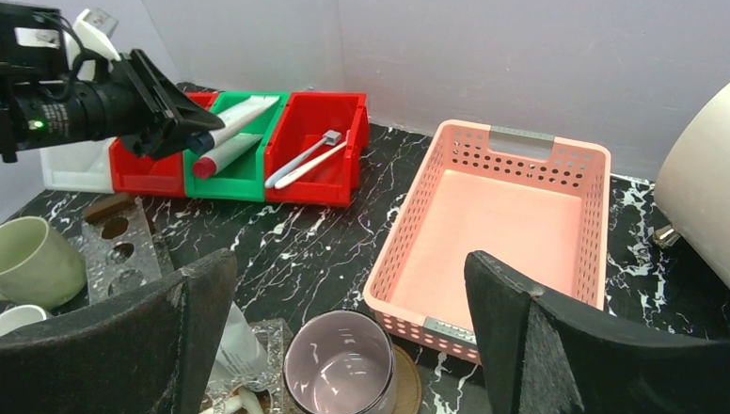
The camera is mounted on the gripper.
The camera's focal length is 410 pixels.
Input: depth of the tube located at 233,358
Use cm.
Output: 31.6
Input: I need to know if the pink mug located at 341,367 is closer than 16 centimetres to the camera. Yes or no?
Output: no
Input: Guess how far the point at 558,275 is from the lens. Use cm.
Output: 46.9
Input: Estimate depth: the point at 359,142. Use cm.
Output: 58.4
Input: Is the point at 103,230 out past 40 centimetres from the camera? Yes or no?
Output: yes
